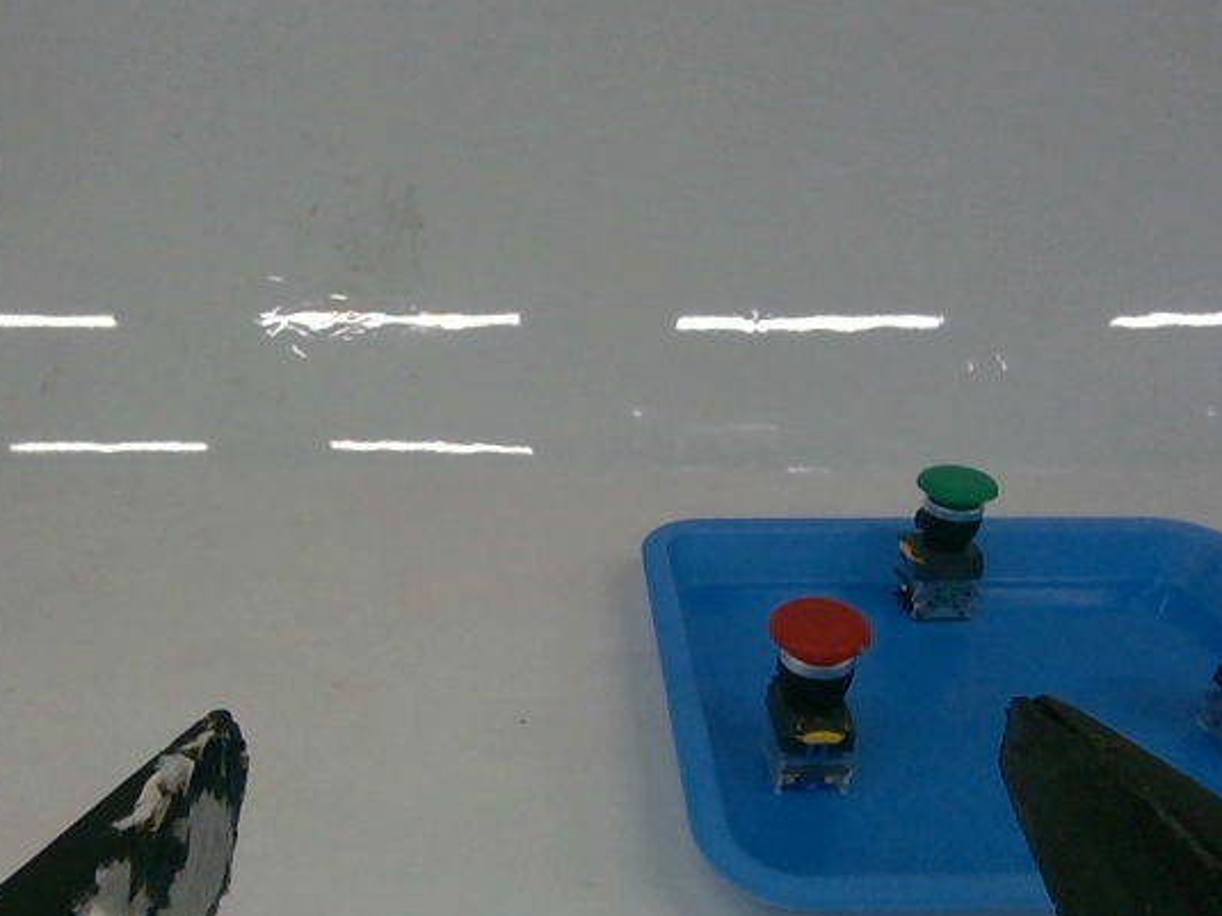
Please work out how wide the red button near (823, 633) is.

3.8 centimetres.

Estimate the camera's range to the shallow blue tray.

48.5 centimetres.

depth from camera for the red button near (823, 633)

34.4 centimetres.

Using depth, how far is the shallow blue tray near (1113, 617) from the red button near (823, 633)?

24.2 centimetres.

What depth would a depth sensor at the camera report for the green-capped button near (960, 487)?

45.5 centimetres.

